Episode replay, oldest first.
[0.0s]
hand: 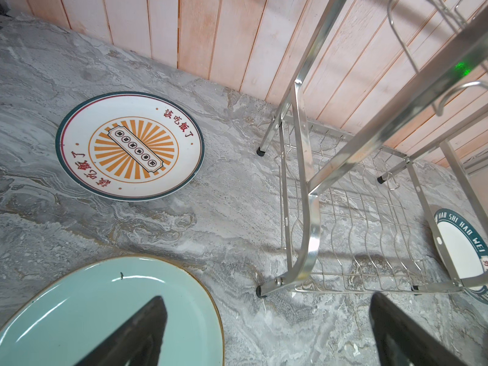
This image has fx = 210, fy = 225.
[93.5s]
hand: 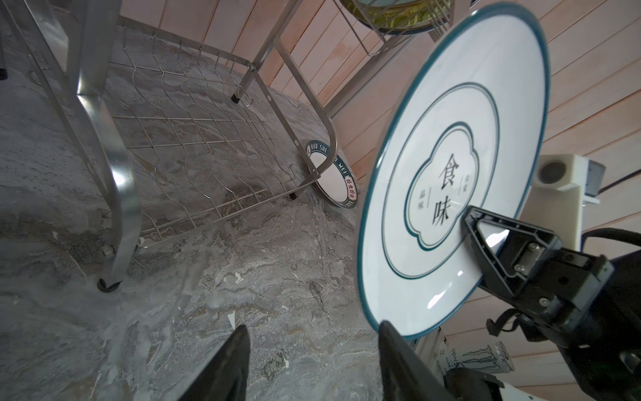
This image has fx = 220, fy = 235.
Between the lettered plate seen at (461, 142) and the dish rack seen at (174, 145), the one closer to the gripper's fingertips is the lettered plate.
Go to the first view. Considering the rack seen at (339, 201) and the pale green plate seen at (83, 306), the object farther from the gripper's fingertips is the rack.
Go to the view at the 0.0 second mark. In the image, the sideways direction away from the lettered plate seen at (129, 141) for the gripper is right.
